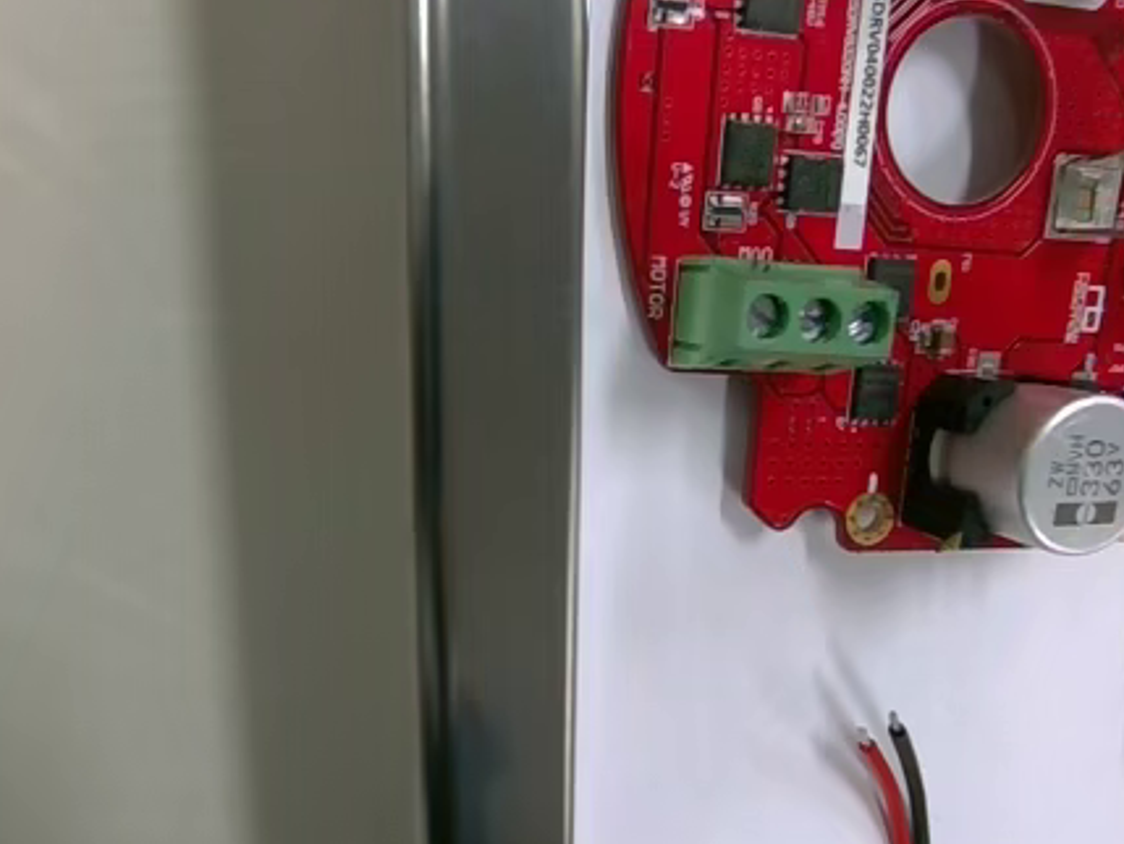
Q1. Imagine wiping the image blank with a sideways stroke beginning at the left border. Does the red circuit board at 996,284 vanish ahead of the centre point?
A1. no

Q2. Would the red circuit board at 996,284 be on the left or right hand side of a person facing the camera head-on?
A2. left

